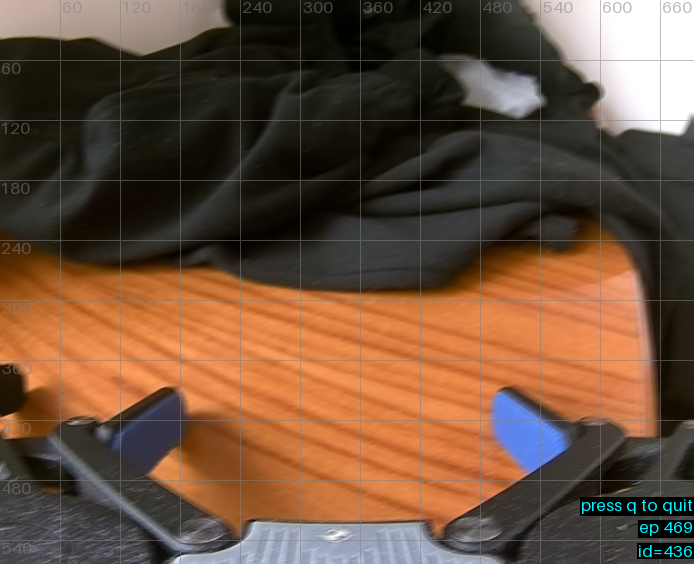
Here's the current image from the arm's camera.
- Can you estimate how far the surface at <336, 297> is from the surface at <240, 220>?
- 4.8 cm
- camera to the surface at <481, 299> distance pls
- 18.1 cm
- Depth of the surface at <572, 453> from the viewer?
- 7.3 cm
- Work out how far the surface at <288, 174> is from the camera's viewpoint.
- 18.0 cm
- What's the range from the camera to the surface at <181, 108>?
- 17.1 cm
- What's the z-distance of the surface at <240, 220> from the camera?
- 17.7 cm
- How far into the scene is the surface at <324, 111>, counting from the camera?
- 19.2 cm
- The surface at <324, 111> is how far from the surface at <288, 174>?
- 3.6 cm
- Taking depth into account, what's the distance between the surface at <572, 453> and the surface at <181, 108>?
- 17.7 cm
